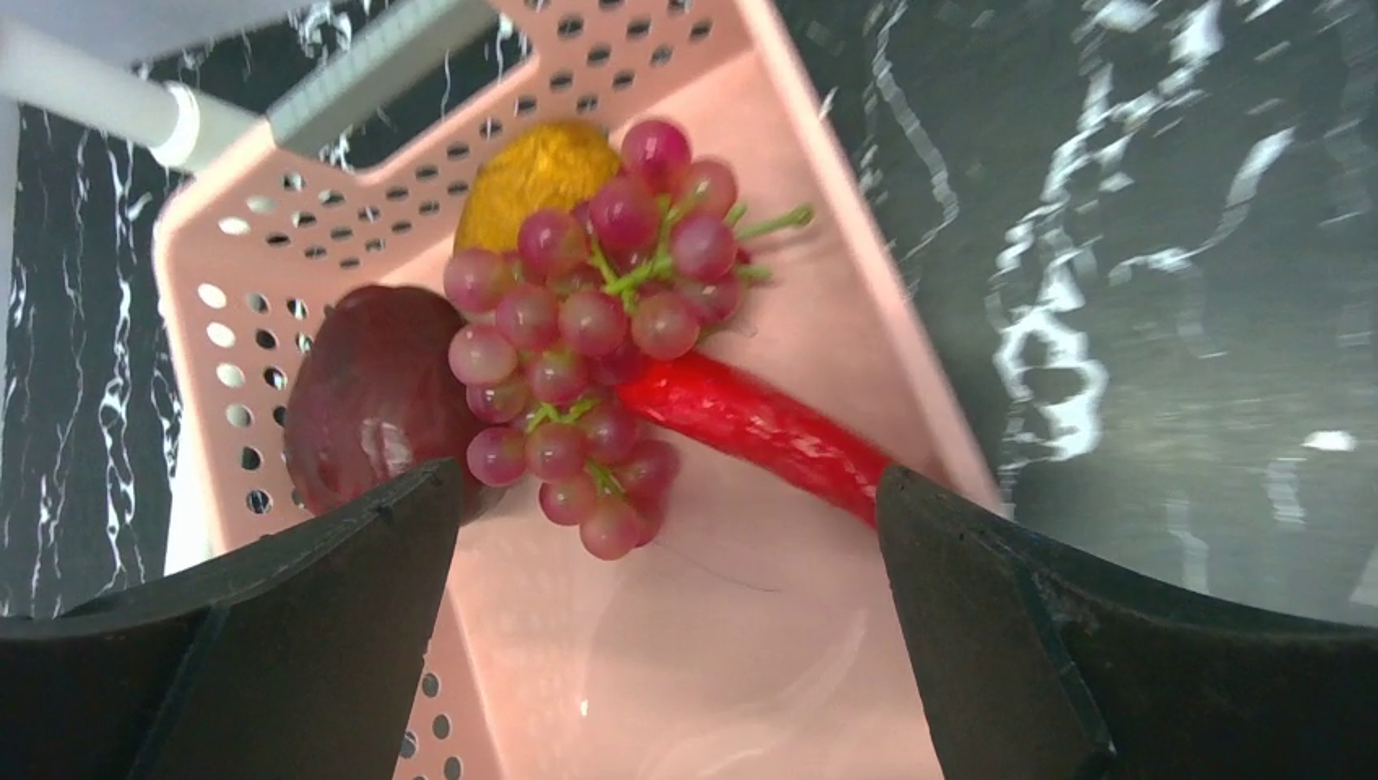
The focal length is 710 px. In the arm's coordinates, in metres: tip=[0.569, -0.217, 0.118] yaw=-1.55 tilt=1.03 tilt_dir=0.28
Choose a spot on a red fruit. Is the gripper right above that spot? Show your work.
Red fruit: pixel (381, 418)
Spot straight below the gripper: (768, 477)
Error right in the picture ≈ -0.101 m
Error up in the picture ≈ 0.016 m
Picture right, in the arm's axes = (cos(yaw), sin(yaw)) = (cos(-1.55), sin(-1.55)) = (0.021, -1.000)
Picture up, in the arm's axes = (-sin(yaw), cos(yaw)) = (1.000, 0.021)
Move = error right · picture right + error up · picture up = -0.101 · (0.021, -1.000) + 0.016 · (1.000, 0.021) = (0.014, 0.101) m
Target = tip + move = (0.569, -0.217) + (0.014, 0.101) = (0.583, -0.116) m
Distance to move = √(0.014² + 0.101²) = 0.102 m
Lined up (within 0.02 m)? 0.102 ≥ 0.02, so no
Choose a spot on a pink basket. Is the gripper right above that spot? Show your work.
Pink basket: pixel (701, 658)
Spot straight below the gripper: (768, 477)
Error right in the picture ≈ -0.024 m
Error up in the picture ≈ -0.061 m
Picture right, in the arm's axes = (cos(yaw), sin(yaw)) = (cos(-1.55), sin(-1.55)) = (0.021, -1.000)
Picture up, in the arm's axes = (-sin(yaw), cos(yaw)) = (1.000, 0.021)
Move = error right · picture right + error up · picture up = -0.024 · (0.021, -1.000) + (-0.061) · (1.000, 0.021) = (-0.062, 0.023) m
Target = tip + move = (0.569, -0.217) + (-0.062, 0.023) = (0.507, -0.194) m
Distance to move = √((-0.062)² + 0.023²) = 0.066 m
Lined up (within 0.02 m)? 0.066 ≥ 0.02, so no
